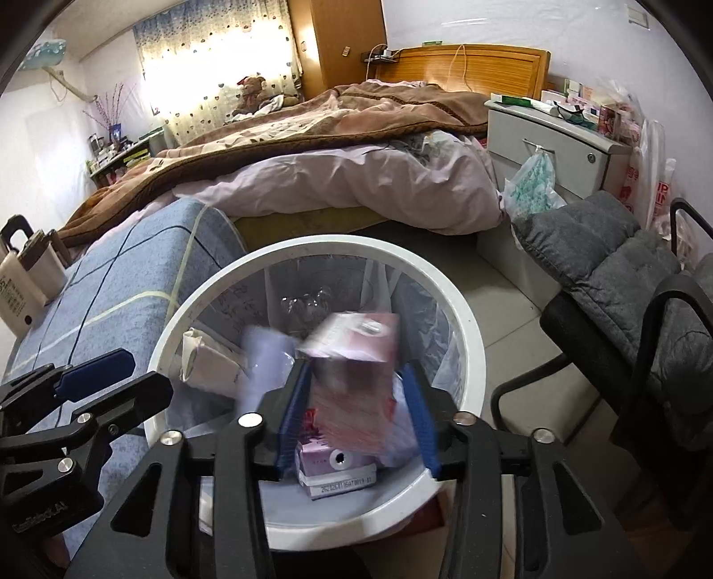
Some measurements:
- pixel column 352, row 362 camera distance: 4.6 inches.
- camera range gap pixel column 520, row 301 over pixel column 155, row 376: 27.2 inches.
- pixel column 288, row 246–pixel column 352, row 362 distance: 6.3 inches.
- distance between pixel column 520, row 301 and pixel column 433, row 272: 30.1 inches.
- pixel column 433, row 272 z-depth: 7.7 inches.
